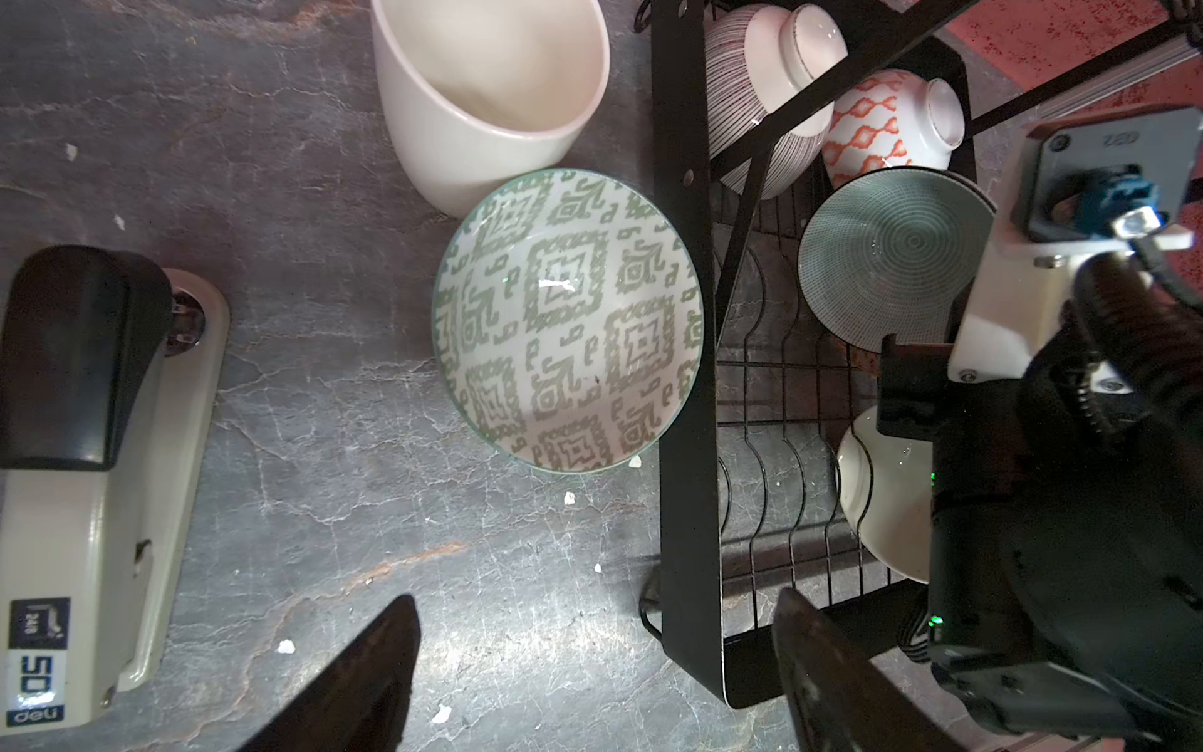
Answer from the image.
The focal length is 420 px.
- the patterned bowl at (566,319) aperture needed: 11.8 cm
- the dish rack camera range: 20.4 cm
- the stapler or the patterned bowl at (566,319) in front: the stapler
